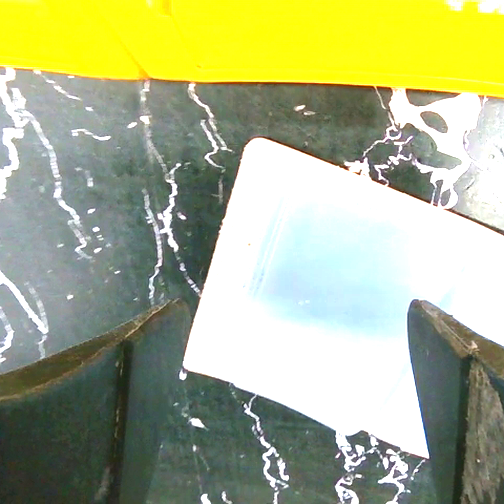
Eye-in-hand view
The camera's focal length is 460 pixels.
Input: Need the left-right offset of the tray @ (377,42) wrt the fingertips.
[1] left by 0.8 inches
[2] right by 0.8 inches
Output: [2] right by 0.8 inches
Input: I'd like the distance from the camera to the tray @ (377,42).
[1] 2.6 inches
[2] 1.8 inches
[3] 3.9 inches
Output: [3] 3.9 inches
